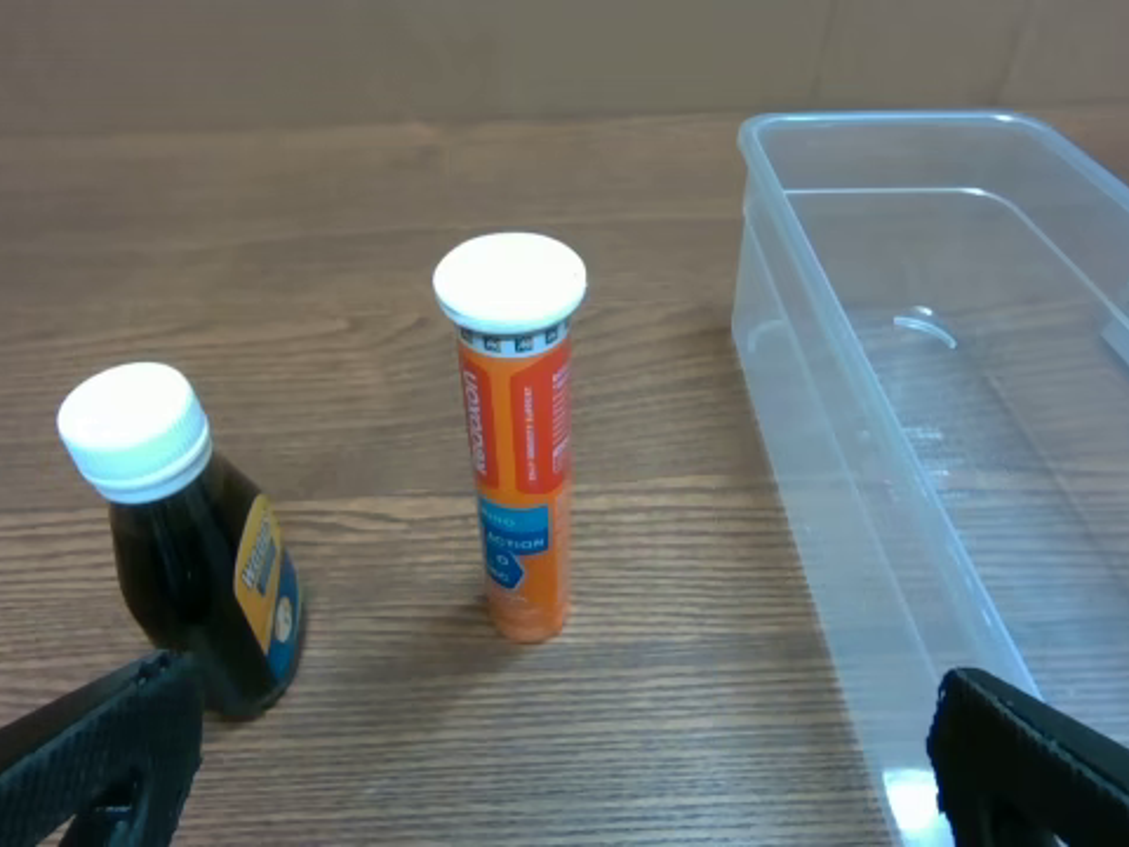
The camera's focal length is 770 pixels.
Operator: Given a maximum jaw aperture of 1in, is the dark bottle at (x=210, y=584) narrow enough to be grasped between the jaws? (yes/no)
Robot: no
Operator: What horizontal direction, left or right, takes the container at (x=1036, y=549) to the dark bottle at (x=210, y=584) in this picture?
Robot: left
